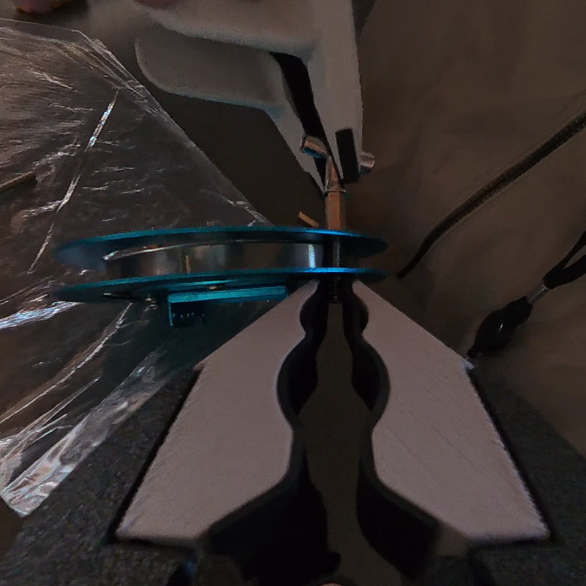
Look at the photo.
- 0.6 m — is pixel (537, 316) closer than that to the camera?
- Yes.
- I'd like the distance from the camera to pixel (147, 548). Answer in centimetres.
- 6.2 cm.
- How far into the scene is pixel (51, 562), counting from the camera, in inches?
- 2.4 in.
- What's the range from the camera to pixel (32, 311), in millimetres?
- 201 mm.
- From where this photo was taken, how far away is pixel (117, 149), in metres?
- 0.287 m.
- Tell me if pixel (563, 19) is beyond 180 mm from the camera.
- Yes.
